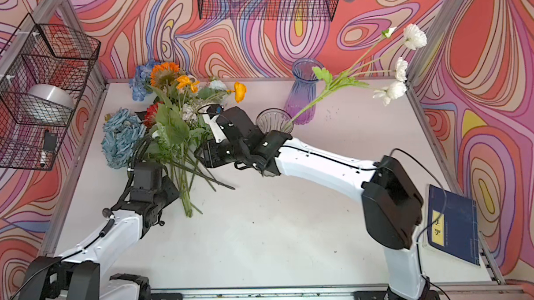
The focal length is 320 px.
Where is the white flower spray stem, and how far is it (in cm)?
(415, 38), 70.2 cm
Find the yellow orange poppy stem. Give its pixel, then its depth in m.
(239, 90), 1.051 m
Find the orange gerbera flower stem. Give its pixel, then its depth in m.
(161, 74), 0.994 m
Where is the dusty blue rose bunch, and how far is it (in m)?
(122, 132), 0.911 m
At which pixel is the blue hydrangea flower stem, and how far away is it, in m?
(139, 83), 1.126 m
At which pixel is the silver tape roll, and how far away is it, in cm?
(45, 103), 70.8 cm
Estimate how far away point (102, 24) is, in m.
1.082
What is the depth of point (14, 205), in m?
0.797
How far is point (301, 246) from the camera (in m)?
0.851
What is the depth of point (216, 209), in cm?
92.4
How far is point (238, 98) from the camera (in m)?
1.054
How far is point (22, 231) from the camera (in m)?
0.818
